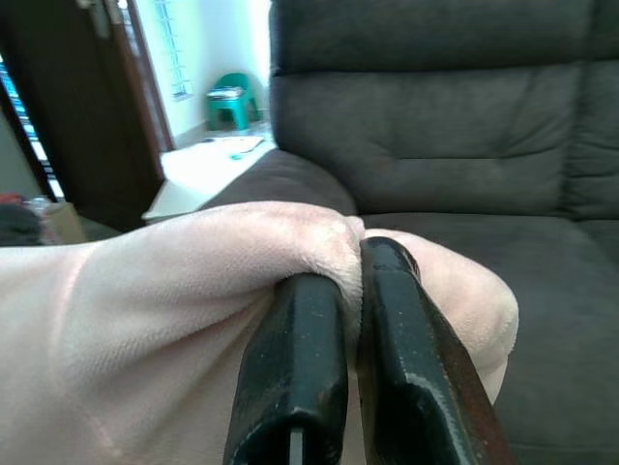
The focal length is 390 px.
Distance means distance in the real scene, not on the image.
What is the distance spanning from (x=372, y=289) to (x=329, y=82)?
2.919 ft

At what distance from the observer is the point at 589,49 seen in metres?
0.816

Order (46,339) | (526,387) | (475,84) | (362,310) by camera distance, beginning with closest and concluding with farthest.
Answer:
(362,310) < (46,339) < (526,387) < (475,84)

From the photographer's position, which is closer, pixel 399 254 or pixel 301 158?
pixel 399 254

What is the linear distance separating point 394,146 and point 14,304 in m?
0.835

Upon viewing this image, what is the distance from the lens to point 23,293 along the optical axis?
11.3cm

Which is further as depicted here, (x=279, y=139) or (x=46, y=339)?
(x=279, y=139)

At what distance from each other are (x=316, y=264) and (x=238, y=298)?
0.80 inches

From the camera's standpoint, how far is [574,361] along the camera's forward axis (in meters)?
0.508

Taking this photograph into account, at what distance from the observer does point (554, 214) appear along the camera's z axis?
0.864 meters

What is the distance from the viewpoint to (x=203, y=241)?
0.279 ft

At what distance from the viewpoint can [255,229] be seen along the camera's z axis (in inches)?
3.24

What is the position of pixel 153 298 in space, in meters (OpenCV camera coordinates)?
(-0.035, 0.016, 0.087)

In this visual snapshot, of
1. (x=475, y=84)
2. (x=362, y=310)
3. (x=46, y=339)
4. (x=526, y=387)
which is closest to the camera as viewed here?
(x=362, y=310)

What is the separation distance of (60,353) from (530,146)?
3.107 feet

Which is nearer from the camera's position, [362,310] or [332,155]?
[362,310]

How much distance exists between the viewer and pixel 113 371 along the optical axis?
9.1 centimetres

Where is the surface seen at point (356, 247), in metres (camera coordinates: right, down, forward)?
(0.010, 0.005, 0.083)

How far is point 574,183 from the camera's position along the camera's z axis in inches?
33.33

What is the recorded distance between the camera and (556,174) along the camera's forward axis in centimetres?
85.0

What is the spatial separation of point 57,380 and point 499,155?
3.004 feet

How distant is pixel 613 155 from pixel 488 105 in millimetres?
277

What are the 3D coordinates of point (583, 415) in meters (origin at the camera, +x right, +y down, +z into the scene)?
(0.335, 0.232, 0.472)
